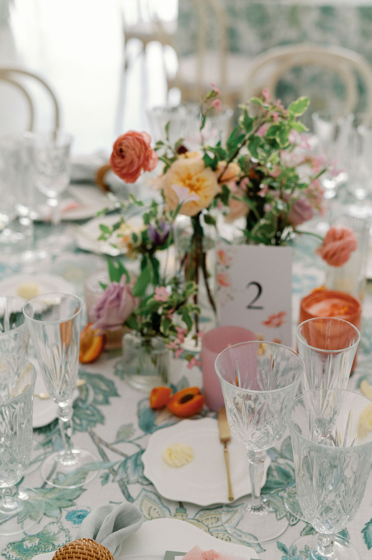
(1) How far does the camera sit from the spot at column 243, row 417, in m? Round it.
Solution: 0.86 m
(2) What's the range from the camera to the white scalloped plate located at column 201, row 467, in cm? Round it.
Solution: 96 cm
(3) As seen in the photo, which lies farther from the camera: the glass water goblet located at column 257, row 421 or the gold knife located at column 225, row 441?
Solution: the gold knife
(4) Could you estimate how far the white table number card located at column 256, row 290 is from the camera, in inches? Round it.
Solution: 45 in
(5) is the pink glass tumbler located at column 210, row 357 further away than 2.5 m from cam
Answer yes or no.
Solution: no
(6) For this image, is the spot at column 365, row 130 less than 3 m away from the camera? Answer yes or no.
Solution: yes
